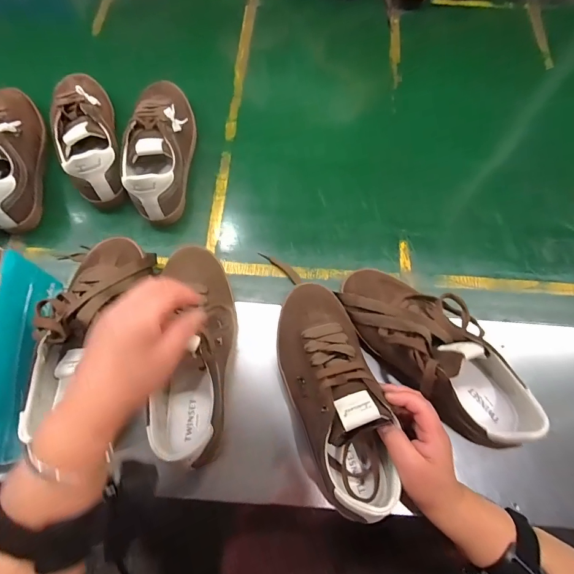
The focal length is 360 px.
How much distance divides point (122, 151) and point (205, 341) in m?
0.335

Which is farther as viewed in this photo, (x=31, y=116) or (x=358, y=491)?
(x=31, y=116)

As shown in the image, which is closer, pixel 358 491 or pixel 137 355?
pixel 137 355

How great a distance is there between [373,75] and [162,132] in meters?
0.737

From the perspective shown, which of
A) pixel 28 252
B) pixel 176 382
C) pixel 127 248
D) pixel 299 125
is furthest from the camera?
pixel 299 125

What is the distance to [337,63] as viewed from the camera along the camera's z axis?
1037 mm

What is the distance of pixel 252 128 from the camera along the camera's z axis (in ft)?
4.114

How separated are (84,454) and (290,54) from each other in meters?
1.162

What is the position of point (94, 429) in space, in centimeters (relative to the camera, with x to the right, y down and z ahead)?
(-13.1, 9.7, 24.9)

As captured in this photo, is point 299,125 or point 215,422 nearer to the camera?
point 215,422

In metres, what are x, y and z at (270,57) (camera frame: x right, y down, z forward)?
(-0.049, -0.689, 1.098)

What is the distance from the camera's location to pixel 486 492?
463 mm

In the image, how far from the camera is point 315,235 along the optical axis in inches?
22.42

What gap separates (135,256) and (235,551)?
1.295ft

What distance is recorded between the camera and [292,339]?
16.51 inches

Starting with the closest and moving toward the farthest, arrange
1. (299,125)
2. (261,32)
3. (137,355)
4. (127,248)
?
(137,355), (127,248), (261,32), (299,125)

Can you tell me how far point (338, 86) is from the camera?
1088 mm

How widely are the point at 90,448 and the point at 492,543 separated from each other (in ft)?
1.176

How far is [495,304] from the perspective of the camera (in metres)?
0.531

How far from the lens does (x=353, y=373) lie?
1.267 ft

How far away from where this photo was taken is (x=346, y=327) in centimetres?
43.1

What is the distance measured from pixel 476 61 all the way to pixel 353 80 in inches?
12.51

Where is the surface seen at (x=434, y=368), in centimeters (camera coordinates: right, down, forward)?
(15.2, 8.4, 37.5)
